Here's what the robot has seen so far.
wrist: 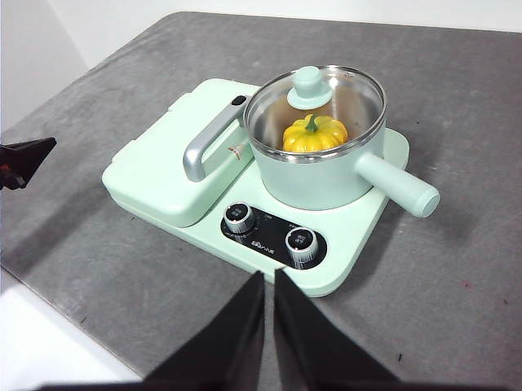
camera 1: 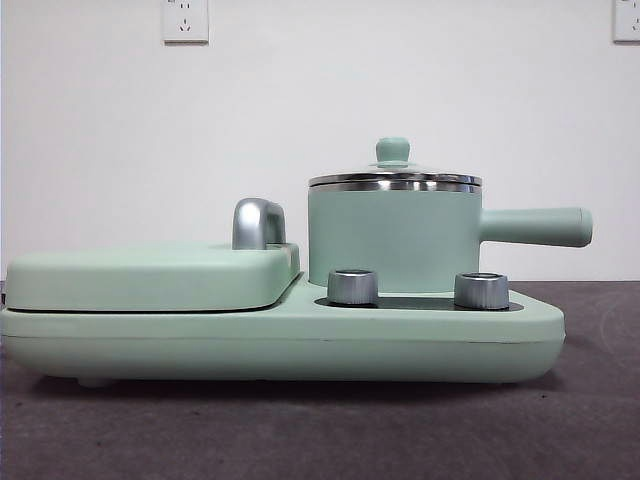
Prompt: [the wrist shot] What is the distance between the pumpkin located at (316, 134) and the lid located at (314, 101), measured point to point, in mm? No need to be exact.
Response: 57 millimetres

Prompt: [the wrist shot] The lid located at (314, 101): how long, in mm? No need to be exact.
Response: 153 millimetres

